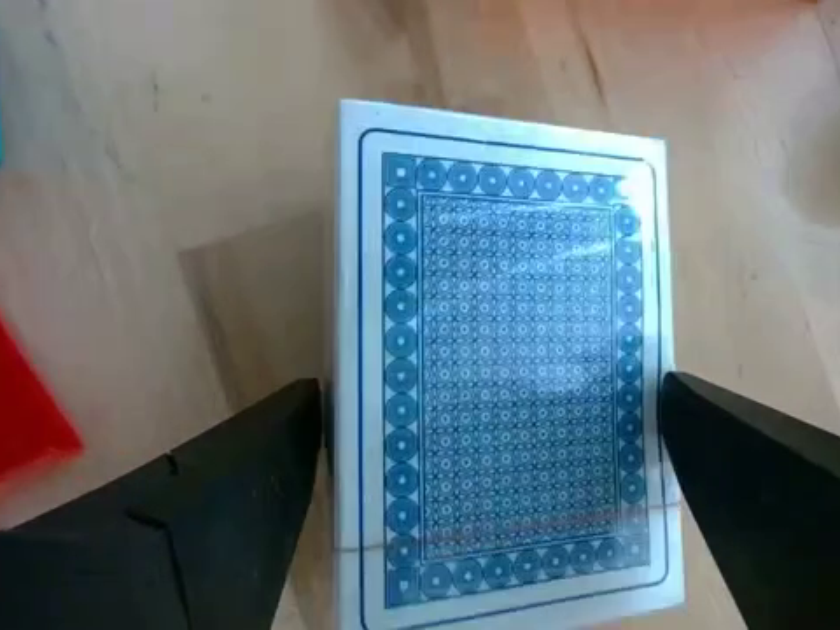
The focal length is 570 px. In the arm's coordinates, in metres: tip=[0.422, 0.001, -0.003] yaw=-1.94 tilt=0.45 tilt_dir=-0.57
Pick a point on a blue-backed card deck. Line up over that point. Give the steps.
Blue-backed card deck: pixel (510, 490)
Going straight down, the gripper lands at: (504, 408)
Gap right in the image ≈ -0.002 m
Gap up in the image ≈ -0.012 m
Image right, in the arm's axes = (cos(yaw), sin(yaw)) = (cos(-1.94), sin(-1.94)) = (-0.361, -0.933)
Image up, in the arm's axes = (-sin(yaw), cos(yaw)) = (0.933, -0.361)
Move = gap right × image right + gap up × image up = -0.002 × (-0.361, -0.933) + (-0.012) × (0.933, -0.361) = (-0.010, 0.006) m
Target = tip + move = (0.422, 0.001) + (-0.010, 0.006) = (0.412, 0.007) m
Length of the move = √((-0.010)² + 0.006²) = 0.012 m
Lined up before the move (within 0.02 m)? 0.012 < 0.02, so yes
